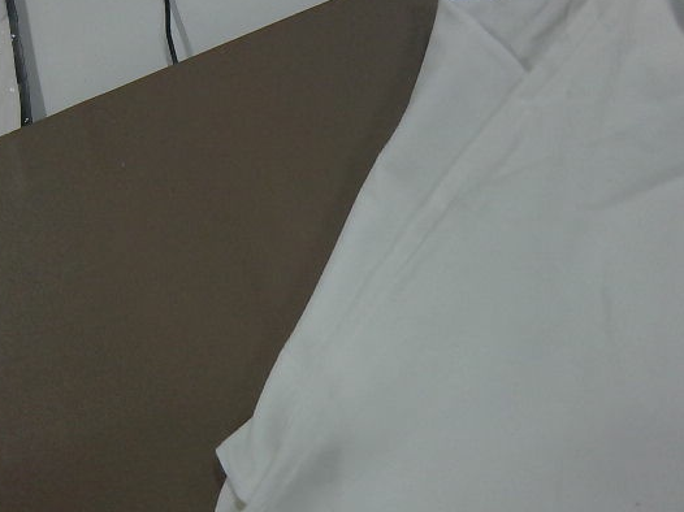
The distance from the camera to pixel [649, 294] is 9.7in.
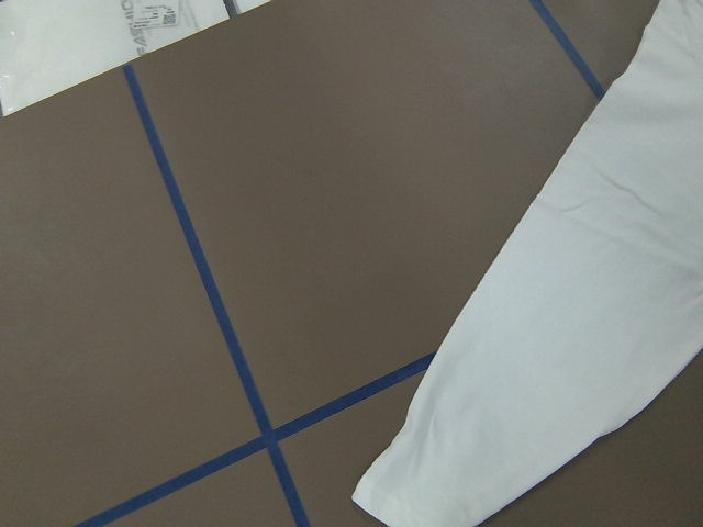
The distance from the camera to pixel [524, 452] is 15.7in.
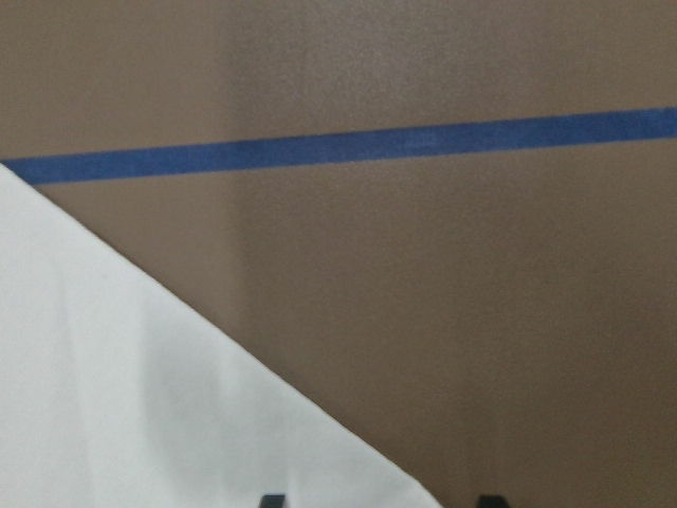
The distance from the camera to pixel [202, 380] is 6.2in.
